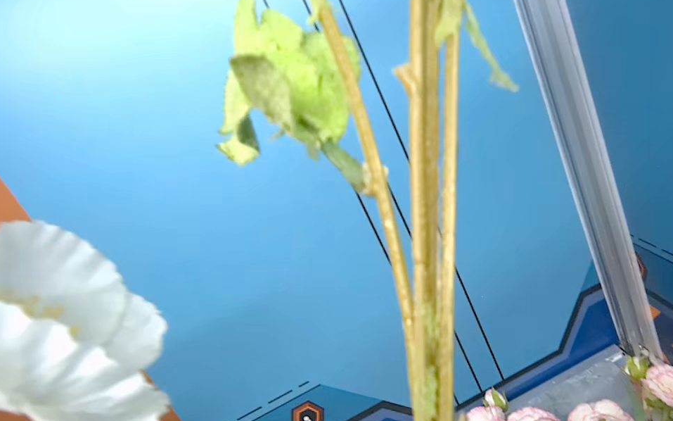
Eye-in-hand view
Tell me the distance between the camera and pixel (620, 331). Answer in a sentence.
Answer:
From the viewpoint of this photo, pixel (620, 331) is 23.7 in away.
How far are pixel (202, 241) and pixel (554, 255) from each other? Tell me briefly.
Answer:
From pixel (202, 241) to pixel (554, 255) it is 17.4 in.
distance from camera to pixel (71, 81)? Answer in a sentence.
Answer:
From where the picture was taken, pixel (71, 81) is about 21.8 in away.
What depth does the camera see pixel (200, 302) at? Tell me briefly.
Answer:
The camera depth at pixel (200, 302) is 23.8 in.
